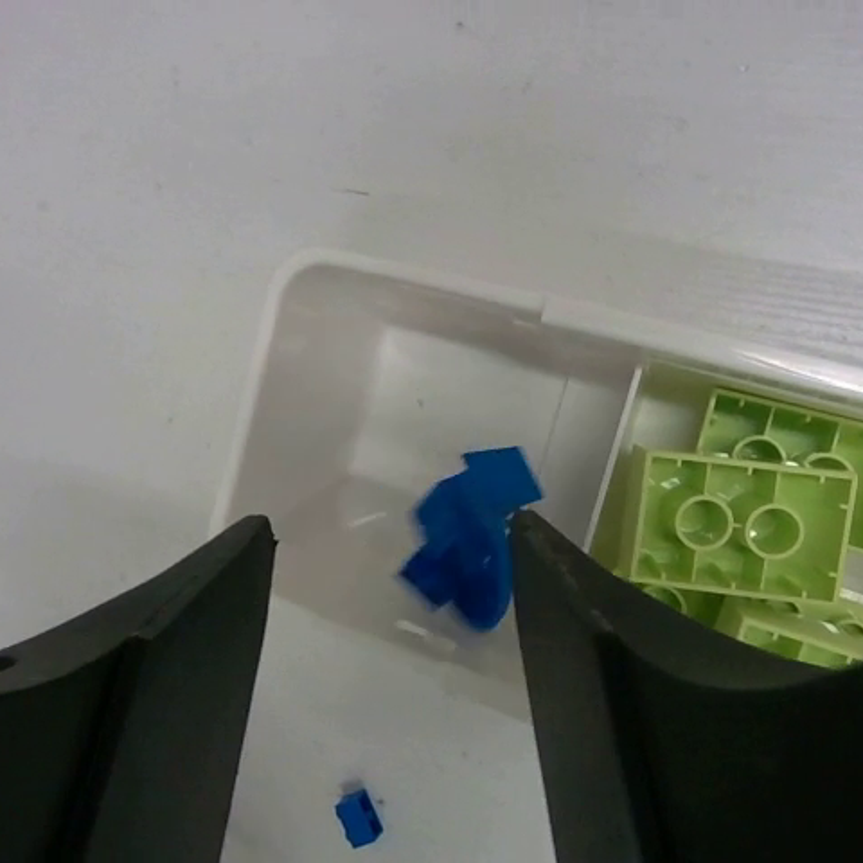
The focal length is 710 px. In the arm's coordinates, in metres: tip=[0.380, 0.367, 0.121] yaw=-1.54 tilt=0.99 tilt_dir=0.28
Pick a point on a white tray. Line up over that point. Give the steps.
White tray: at (376, 279)
Spot straight below the gripper: (477, 516)
Error right in the image ≈ -0.017 m
Error up in the image ≈ 0.064 m
Image right, in the arm's axes = (cos(yaw), sin(yaw)) = (cos(-1.54), sin(-1.54)) = (0.031, -1.000)
Image up, in the arm's axes = (-sin(yaw), cos(yaw)) = (1.000, 0.031)
Move = error right · image right + error up · image up = -0.017 · (0.031, -1.000) + 0.064 · (1.000, 0.031) = (0.063, 0.019) m
Target = tip + move = (0.380, 0.367) + (0.063, 0.019) = (0.443, 0.386) m
Distance to move = √(0.063² + 0.019²) = 0.066 m
Already lined up (within 0.02 m)? 0.066 ≥ 0.02, so no
